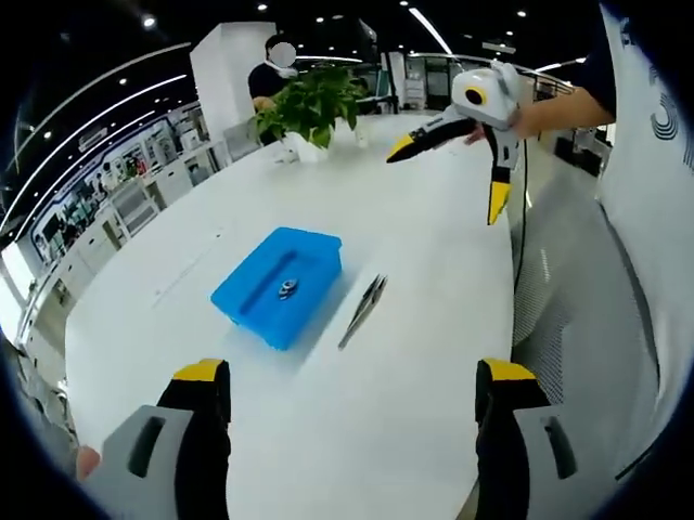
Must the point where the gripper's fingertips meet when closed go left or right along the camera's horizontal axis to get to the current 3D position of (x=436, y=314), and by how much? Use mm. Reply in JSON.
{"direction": "right", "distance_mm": 104}

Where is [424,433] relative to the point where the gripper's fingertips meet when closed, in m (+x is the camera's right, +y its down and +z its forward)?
(0.068, 0.109, 0.050)

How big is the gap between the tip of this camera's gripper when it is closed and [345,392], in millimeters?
125

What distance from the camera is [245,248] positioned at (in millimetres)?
419

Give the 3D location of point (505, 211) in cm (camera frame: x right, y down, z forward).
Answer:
(33.9, -10.8, 40.6)

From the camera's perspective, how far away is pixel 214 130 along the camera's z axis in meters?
2.439

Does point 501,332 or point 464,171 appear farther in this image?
point 464,171

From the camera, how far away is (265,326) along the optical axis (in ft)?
0.921

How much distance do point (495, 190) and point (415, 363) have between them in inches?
8.15

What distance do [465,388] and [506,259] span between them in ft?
0.742

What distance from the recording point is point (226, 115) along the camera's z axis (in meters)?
2.222

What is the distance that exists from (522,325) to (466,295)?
3.90 inches

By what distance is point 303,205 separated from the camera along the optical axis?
51.3cm

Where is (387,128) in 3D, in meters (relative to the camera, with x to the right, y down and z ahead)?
(0.206, -0.730, 1.092)

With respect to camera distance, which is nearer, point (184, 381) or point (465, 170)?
point (184, 381)

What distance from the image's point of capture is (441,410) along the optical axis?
7.09 inches

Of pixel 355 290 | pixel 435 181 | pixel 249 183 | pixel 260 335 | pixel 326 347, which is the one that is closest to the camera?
pixel 260 335

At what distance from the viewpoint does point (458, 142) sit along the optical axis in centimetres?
81.8

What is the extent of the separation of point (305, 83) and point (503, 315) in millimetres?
816

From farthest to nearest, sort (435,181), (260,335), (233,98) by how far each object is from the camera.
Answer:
(233,98)
(435,181)
(260,335)

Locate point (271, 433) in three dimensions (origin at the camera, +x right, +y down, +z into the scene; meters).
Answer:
(-0.083, 0.182, 0.178)

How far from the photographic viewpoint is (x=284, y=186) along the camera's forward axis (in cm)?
61.7

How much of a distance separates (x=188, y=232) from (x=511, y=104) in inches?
29.24

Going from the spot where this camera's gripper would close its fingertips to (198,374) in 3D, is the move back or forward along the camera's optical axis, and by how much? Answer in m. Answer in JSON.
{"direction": "back", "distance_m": 0.039}

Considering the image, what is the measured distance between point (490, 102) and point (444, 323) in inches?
10.54

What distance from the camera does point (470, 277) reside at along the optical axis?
0.976 ft

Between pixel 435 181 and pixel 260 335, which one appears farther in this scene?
pixel 435 181
